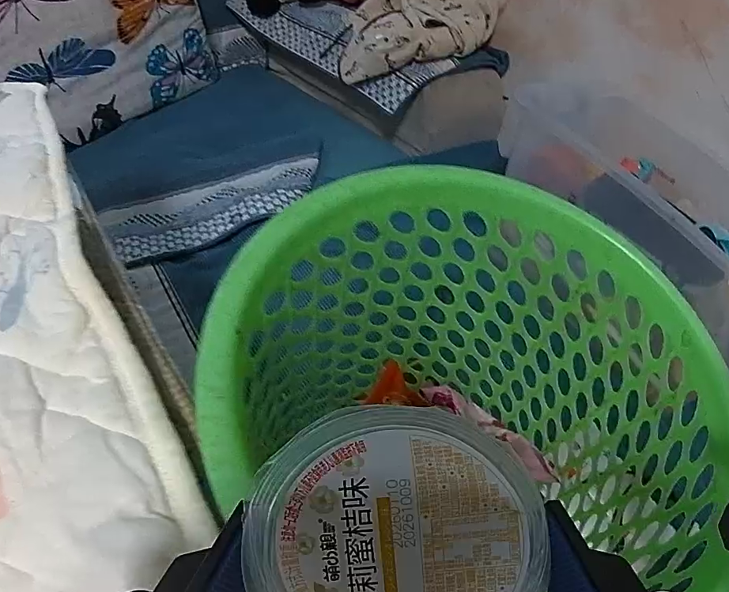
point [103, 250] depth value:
224 mm.
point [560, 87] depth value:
613 mm.
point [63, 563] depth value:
116 mm.
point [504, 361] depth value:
347 mm.
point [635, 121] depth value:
683 mm.
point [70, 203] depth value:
237 mm.
